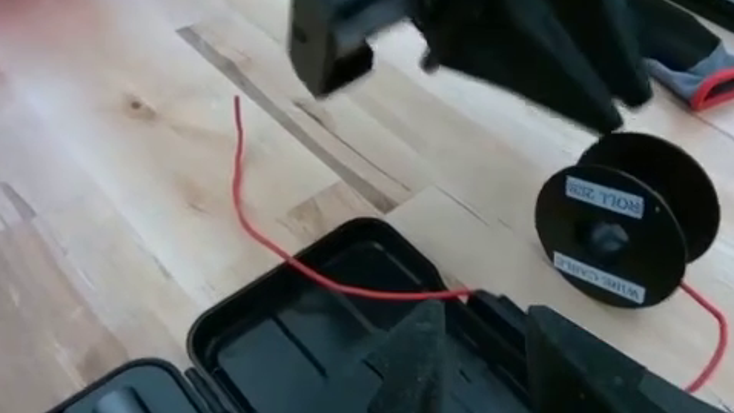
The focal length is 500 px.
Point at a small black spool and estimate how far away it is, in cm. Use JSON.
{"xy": [628, 204], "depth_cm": 18.7}
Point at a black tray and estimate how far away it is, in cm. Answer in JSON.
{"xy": [283, 335], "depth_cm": 19.4}
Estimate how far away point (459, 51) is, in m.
0.192
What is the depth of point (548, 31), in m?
0.176
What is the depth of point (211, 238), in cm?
22.1
